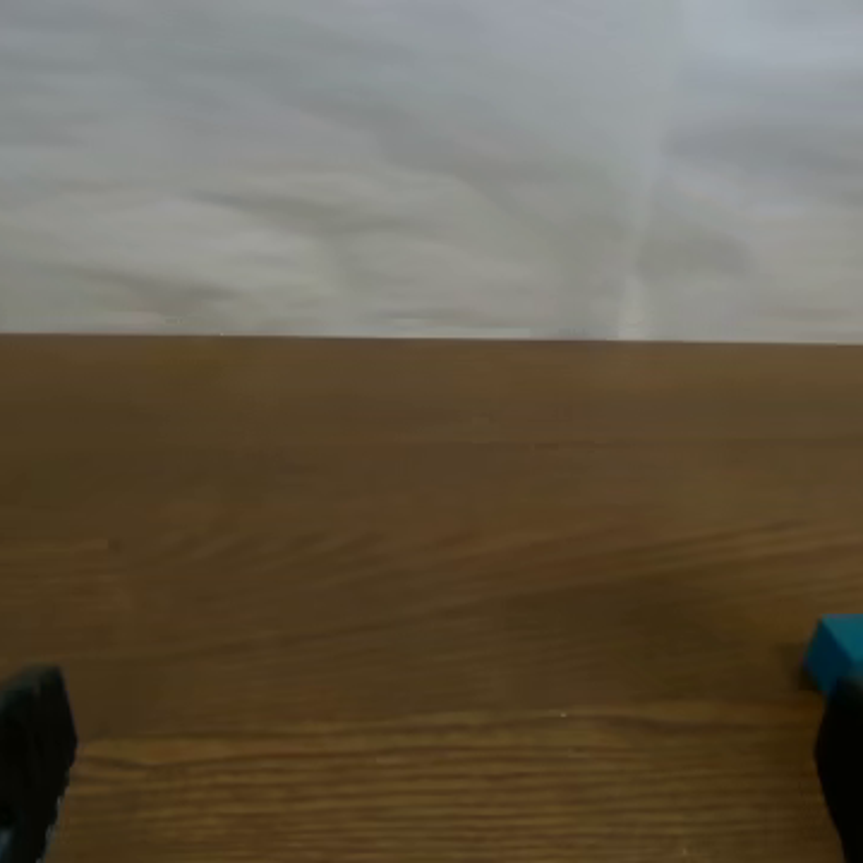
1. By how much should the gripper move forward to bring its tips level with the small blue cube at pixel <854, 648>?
190 millimeters
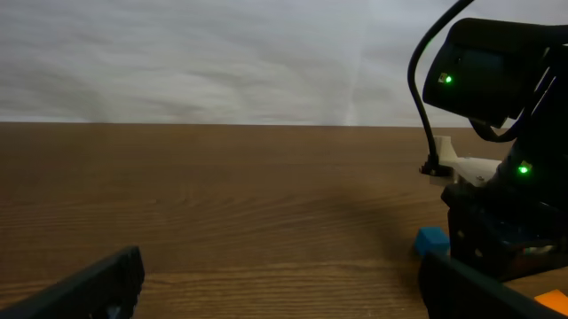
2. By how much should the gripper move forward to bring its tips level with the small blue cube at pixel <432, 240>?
189 millimeters
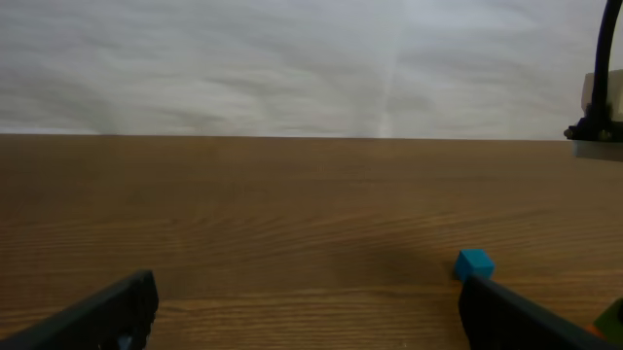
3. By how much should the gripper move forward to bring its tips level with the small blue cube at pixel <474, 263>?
189 millimeters
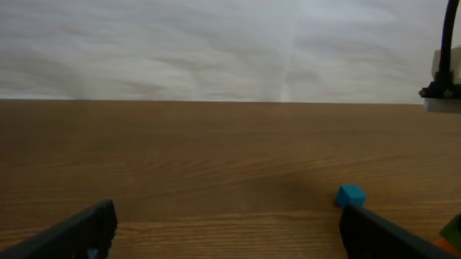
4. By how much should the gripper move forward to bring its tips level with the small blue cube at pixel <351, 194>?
190 millimeters
